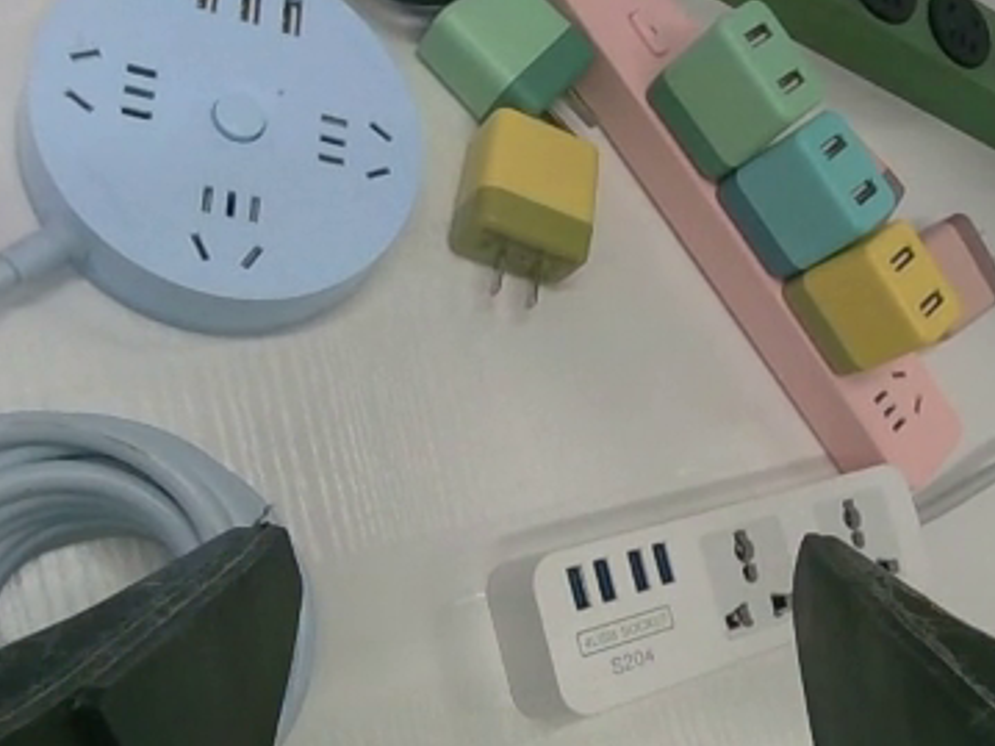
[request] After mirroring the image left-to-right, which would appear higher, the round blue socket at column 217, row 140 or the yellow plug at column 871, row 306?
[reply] the round blue socket
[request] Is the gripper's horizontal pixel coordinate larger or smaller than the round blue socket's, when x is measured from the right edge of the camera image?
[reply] smaller
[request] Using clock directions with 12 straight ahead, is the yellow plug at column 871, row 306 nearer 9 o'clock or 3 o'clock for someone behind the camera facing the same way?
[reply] 3 o'clock
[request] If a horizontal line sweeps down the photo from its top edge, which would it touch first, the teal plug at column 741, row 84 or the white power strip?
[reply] the teal plug
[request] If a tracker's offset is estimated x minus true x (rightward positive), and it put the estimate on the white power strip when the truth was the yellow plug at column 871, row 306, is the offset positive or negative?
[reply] negative
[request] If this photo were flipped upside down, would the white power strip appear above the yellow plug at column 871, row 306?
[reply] yes
